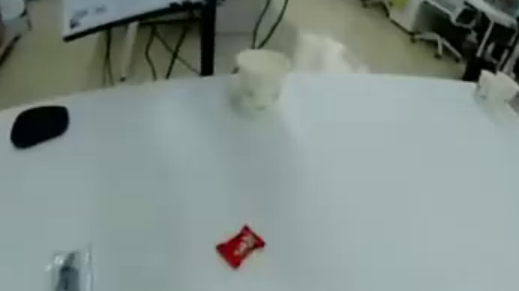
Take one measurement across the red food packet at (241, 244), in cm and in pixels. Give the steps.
True size ≈ 4.2 cm
Edges: (223, 259), (256, 232)
Size in pixels = √((256 - 223)² + (259 - 232)²) = 43 px
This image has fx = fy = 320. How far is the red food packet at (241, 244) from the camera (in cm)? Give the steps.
Distance = focal length · true size / size in pixels = 320 · 4.2 / 43 = 31.3 cm
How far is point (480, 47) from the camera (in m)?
2.638
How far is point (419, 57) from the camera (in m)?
2.788
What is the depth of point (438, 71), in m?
2.675
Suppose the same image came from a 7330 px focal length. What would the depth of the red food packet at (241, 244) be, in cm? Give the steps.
Distance = focal length · true size / size in pixels = 7330 · 4.2 / 43 = 716.0 cm
